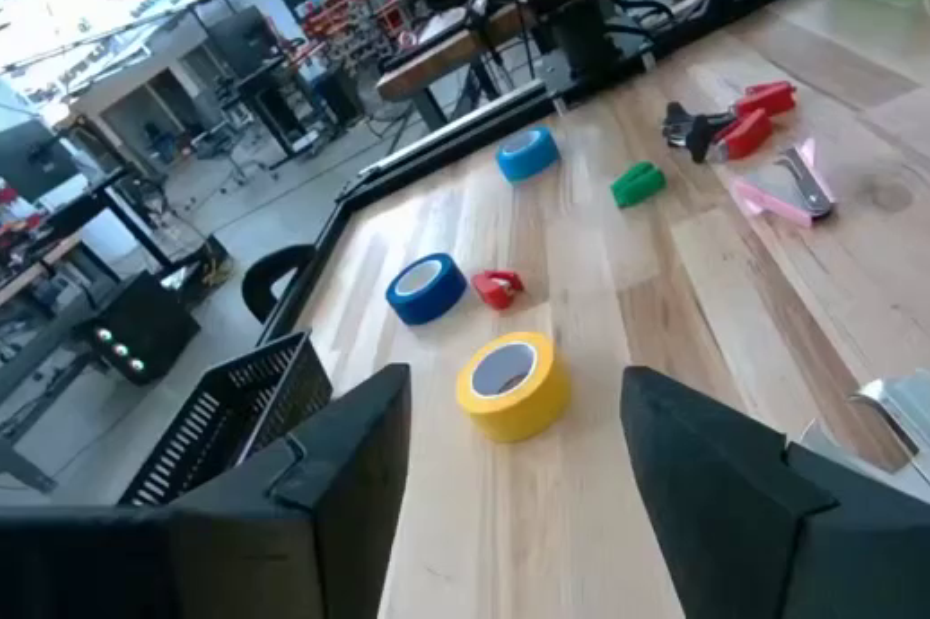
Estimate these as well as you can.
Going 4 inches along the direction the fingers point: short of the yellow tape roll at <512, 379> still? yes
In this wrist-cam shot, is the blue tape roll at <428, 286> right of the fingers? no
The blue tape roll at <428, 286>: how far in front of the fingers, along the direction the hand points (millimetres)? approx. 328 millimetres
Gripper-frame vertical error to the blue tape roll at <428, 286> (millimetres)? down: 86 millimetres
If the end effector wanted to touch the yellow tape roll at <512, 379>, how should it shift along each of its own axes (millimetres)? right: 10 millimetres, then down: 94 millimetres, then forward: 190 millimetres
